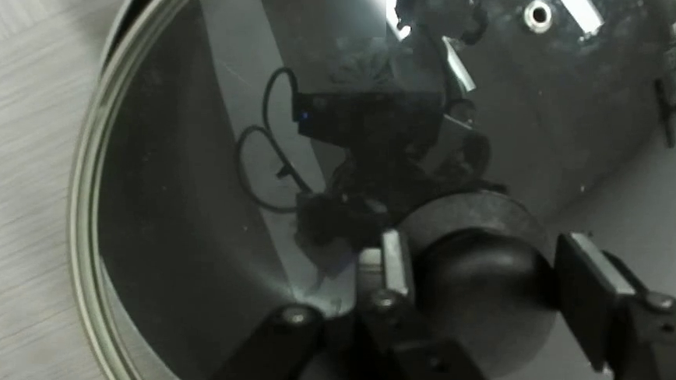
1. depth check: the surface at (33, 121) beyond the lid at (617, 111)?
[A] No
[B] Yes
B
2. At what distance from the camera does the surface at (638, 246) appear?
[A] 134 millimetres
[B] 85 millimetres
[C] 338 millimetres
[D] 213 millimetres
D
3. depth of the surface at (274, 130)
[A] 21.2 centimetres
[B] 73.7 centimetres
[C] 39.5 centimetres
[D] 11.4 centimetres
A
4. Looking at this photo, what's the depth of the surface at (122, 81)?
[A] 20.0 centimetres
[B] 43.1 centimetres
A
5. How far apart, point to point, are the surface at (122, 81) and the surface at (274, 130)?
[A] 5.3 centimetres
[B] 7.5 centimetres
A
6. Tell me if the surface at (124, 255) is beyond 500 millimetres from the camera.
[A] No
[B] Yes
A
